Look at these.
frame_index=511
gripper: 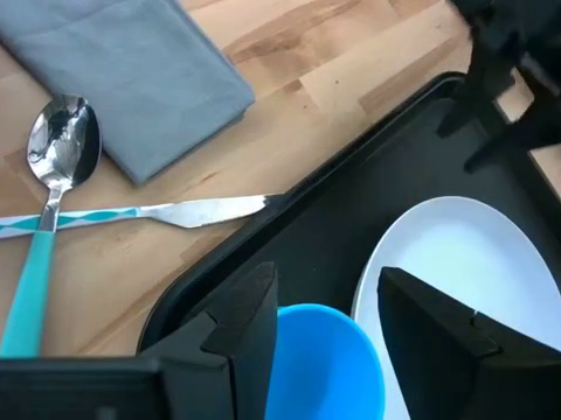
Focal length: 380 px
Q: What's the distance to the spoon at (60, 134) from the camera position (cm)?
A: 23.0 cm
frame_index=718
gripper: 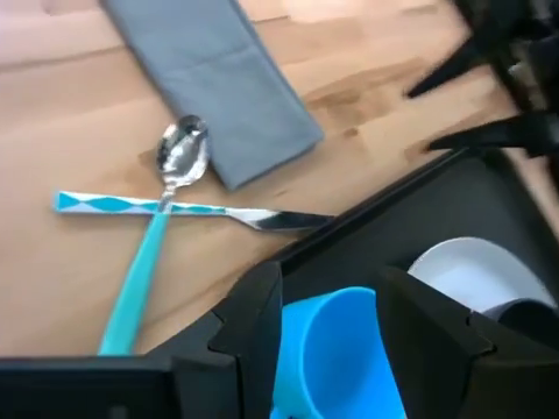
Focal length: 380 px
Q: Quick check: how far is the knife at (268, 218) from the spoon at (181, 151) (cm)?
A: 9.0 cm
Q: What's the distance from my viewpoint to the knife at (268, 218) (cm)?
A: 32.7 cm
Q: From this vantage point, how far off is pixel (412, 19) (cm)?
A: 51.6 cm
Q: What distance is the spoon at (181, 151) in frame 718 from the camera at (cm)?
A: 30.0 cm
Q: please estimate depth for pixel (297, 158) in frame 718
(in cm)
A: 36.1 cm
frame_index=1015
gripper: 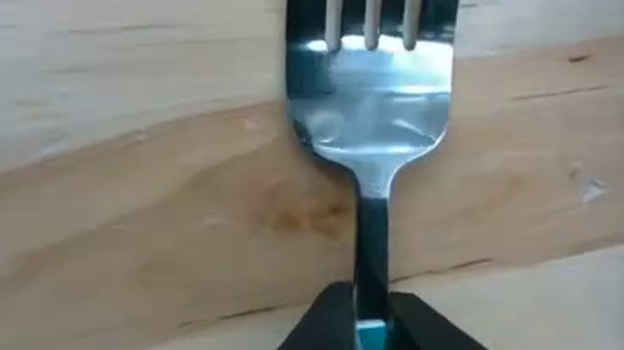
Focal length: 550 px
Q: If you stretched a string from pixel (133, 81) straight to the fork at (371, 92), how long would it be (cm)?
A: 3.5 cm
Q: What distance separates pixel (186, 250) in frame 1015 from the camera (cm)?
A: 8.8 cm
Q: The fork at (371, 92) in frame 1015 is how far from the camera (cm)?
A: 8.5 cm
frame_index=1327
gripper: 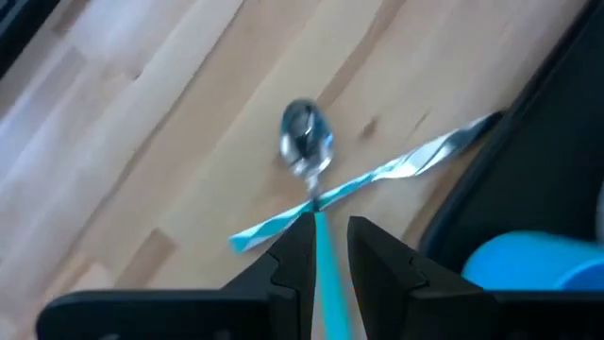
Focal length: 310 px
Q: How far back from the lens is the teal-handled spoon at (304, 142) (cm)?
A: 22.6 cm
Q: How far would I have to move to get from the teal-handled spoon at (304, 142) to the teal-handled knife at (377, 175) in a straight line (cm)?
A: 6.2 cm
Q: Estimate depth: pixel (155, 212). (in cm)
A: 24.6 cm
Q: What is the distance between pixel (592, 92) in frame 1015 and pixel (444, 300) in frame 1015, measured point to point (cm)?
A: 4.4 cm
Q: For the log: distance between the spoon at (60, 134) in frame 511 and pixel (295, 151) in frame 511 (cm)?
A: 16.7 cm
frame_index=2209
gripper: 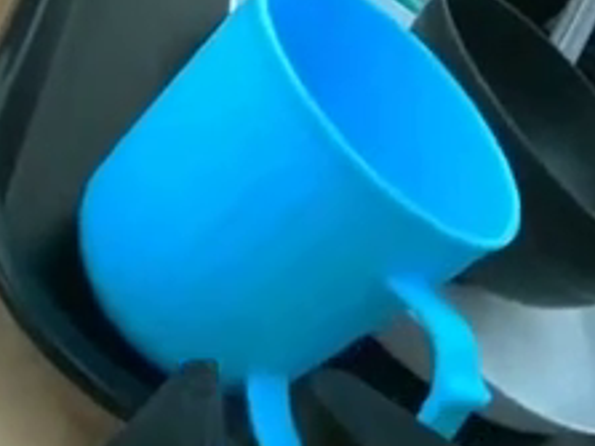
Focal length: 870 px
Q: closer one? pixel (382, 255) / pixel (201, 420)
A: pixel (201, 420)
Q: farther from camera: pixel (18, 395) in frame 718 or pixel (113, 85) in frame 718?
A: pixel (113, 85) in frame 718
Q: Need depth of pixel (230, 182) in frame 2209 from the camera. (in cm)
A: 19.5 cm
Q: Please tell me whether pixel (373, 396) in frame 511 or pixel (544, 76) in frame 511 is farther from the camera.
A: pixel (544, 76) in frame 511
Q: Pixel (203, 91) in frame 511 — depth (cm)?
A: 28.1 cm
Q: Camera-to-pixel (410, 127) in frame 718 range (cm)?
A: 44.5 cm
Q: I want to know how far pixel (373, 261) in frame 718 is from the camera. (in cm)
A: 36.1 cm
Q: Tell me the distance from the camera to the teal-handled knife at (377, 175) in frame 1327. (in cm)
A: 23.4 cm
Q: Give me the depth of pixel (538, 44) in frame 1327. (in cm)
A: 23.4 cm
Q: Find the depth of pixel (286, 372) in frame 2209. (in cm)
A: 21.7 cm
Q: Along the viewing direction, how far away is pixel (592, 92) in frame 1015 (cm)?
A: 9.5 cm
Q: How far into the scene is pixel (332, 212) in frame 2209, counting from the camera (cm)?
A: 18.9 cm
